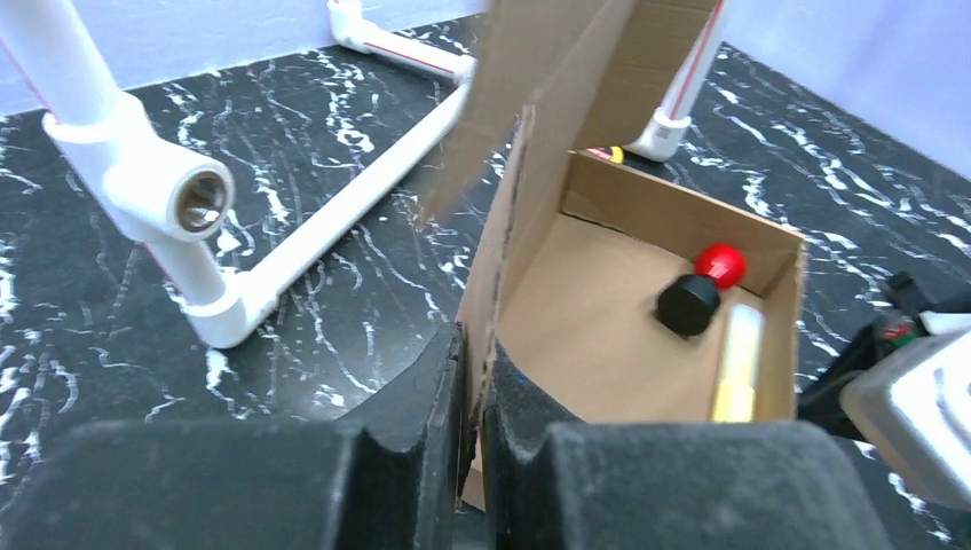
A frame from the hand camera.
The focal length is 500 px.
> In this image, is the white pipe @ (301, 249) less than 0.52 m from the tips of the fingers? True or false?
True
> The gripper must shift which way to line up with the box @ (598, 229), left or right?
Right
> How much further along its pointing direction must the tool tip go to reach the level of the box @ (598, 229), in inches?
8.6 in
